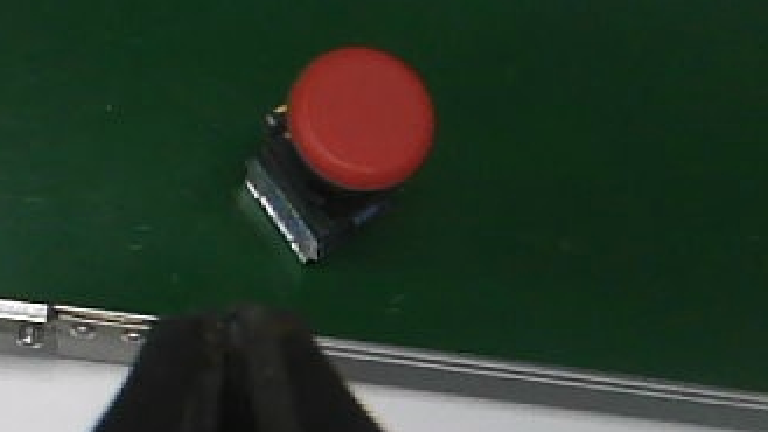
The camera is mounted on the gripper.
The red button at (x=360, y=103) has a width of 3.9 centimetres.
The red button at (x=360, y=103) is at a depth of 30.3 centimetres.
